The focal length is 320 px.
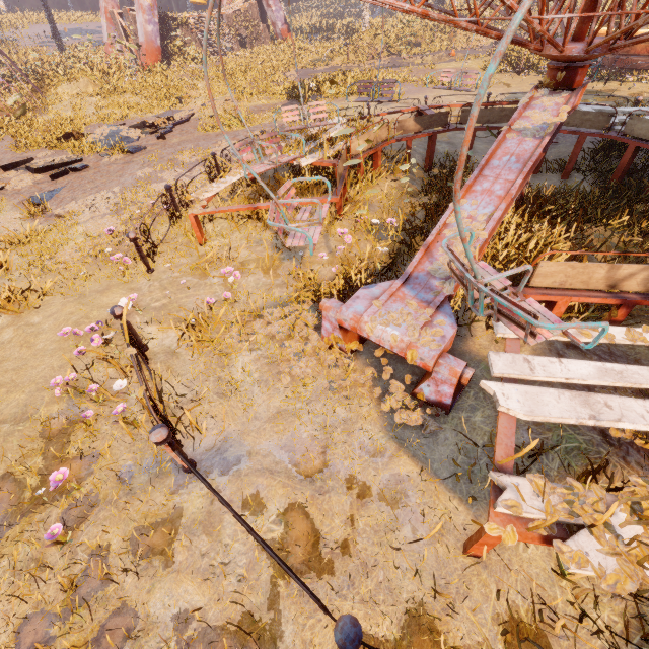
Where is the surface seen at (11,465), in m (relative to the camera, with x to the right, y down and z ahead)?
(-3.30, 1.49, 3.42)

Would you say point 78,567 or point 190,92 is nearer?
point 78,567

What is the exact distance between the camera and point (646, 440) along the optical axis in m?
2.94

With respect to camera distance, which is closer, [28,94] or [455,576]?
[455,576]

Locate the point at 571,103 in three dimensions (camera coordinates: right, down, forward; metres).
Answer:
(3.53, -3.15, 4.63)

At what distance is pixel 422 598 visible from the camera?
237 cm

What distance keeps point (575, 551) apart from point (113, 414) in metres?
4.03

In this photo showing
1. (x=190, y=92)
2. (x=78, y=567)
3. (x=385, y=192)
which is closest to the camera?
(x=78, y=567)

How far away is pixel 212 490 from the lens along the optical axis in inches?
93.8

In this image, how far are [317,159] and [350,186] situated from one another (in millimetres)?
957

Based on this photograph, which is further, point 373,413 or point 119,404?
point 119,404

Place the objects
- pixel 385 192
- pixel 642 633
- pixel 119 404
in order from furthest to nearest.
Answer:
pixel 385 192, pixel 119 404, pixel 642 633

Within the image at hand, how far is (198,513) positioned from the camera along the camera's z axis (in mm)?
2975

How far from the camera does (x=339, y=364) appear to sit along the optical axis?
4.03m

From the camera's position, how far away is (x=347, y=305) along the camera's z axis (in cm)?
377

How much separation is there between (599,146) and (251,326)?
34.1 feet

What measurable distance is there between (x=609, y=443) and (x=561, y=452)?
0.47 metres

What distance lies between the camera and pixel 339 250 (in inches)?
235

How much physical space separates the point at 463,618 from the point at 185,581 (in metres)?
2.16

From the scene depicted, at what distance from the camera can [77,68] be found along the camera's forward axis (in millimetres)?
26078

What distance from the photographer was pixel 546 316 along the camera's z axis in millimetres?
2605

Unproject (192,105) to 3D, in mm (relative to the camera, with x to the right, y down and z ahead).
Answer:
(-7060, -11659, 17312)

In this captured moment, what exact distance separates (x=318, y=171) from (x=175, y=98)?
15.8 m
